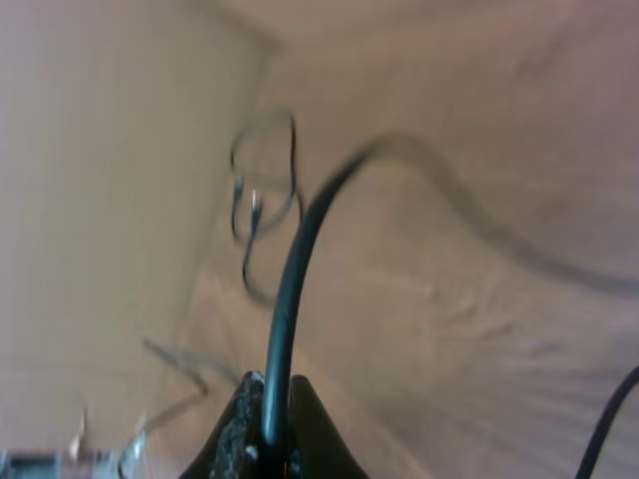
<question>Which one is more in the foreground, pixel x=47, y=379 or pixel x=514, y=61?</question>
<answer>pixel x=514, y=61</answer>
<question>need distance pixel x=29, y=115 to pixel x=410, y=51
Use cm.</question>
<answer>about 51.7 centimetres</answer>
<question>What's the range from the camera to pixel x=281, y=157 in cm?</question>
<answer>about 60.0 centimetres</answer>
<question>Need depth of pixel x=29, y=115 from the camera. Use cm.</question>
<answer>about 57.4 centimetres</answer>
